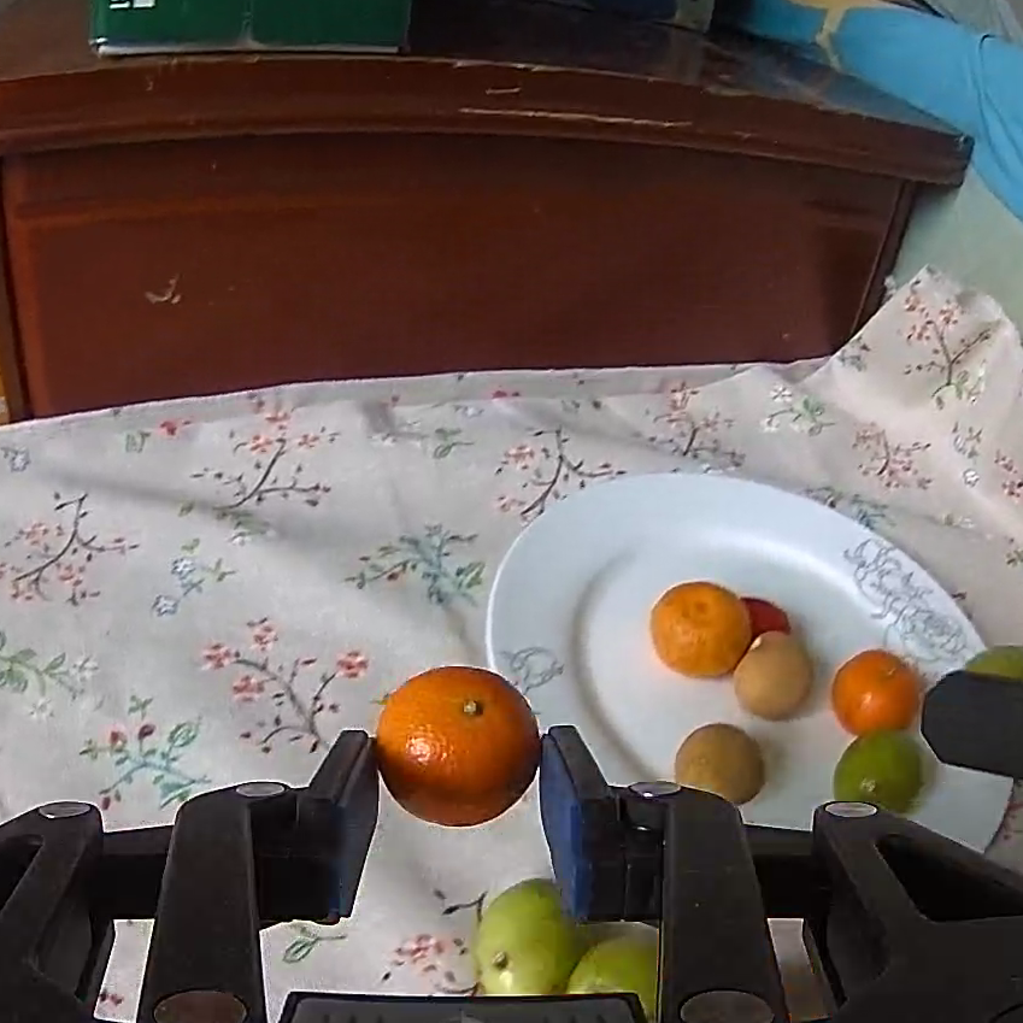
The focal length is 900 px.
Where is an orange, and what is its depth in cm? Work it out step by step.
Position in the image: (460, 748)
Edge pixels: (421, 675), (492, 817)
Size in pixels = sqrt((492 - 421)**2 + (817 - 675)**2) = 159 px
True size ~ 2.6 cm
Depth = focal length * true size / size in pixels = 900 * 2.6 / 159 = 14.7 cm
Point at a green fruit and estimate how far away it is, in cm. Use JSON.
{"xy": [527, 945], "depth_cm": 20.8}
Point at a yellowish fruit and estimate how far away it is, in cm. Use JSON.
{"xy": [775, 672], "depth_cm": 28.5}
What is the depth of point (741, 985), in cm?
6.3
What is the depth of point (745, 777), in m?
0.250
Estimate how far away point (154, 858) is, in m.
0.095
